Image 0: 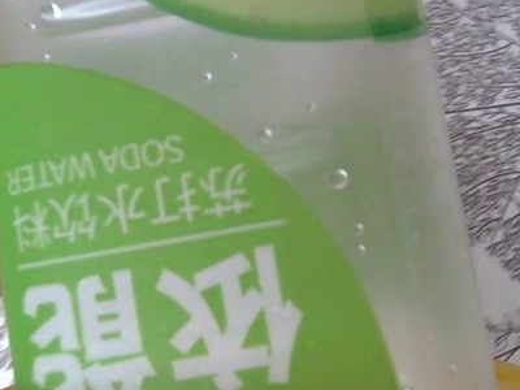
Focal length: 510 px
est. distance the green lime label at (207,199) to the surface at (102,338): 0.019 meters
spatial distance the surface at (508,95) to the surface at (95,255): 0.151 meters
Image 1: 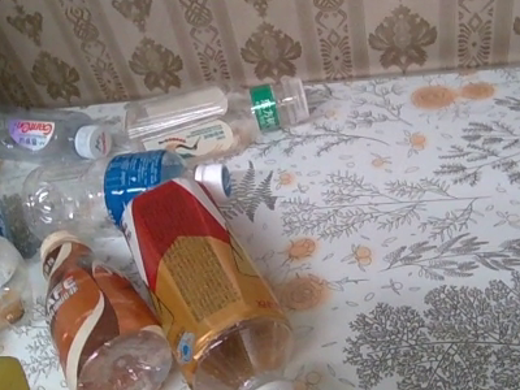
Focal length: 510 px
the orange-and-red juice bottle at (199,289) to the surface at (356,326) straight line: 0.104 meters
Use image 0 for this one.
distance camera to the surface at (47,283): 0.056 meters
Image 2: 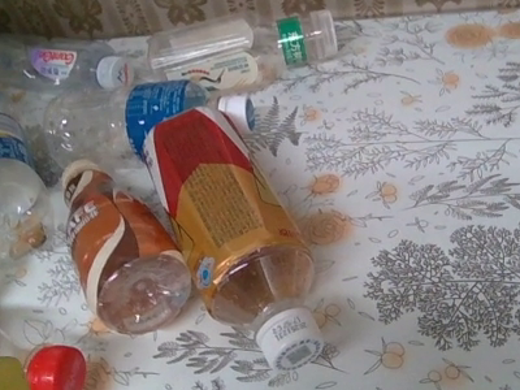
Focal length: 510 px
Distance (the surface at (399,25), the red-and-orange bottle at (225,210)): 0.306 meters
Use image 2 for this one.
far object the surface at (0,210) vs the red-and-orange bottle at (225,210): the surface at (0,210)
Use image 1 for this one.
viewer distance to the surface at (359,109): 0.483 meters
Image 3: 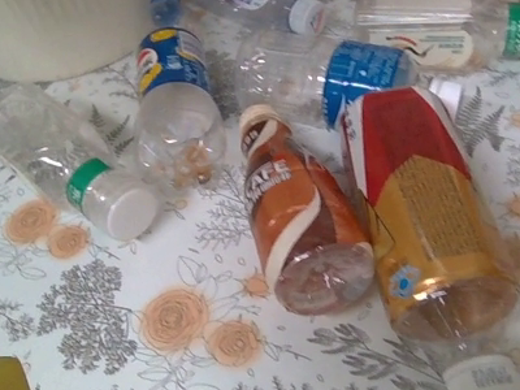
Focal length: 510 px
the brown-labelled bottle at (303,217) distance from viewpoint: 0.259 meters
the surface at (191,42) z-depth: 0.405 meters
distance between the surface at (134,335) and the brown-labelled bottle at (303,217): 0.128 meters
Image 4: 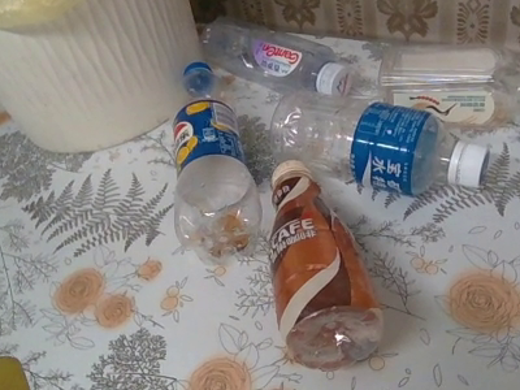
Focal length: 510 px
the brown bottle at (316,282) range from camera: 0.275 meters
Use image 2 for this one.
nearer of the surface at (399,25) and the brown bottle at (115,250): the brown bottle at (115,250)
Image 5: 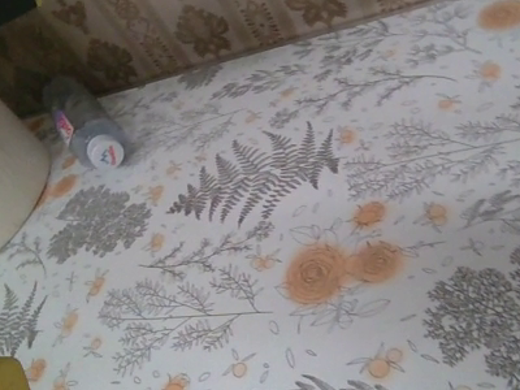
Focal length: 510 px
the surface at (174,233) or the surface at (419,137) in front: the surface at (419,137)
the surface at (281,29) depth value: 0.554 meters
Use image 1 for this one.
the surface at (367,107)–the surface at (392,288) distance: 0.211 meters
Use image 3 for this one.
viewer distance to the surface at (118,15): 0.467 meters
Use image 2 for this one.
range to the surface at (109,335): 0.319 meters
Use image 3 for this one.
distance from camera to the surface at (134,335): 0.303 meters
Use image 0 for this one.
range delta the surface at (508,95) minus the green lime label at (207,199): 0.106 meters
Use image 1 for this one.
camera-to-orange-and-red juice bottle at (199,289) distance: 0.283 meters
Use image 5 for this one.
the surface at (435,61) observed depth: 0.408 meters
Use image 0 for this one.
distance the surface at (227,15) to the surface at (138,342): 0.038 meters
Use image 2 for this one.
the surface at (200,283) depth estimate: 0.270 meters
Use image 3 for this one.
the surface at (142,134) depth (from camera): 0.338 meters
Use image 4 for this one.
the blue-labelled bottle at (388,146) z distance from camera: 0.348 meters
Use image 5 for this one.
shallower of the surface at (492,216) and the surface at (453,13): the surface at (492,216)
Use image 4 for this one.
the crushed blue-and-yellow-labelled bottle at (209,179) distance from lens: 0.359 meters
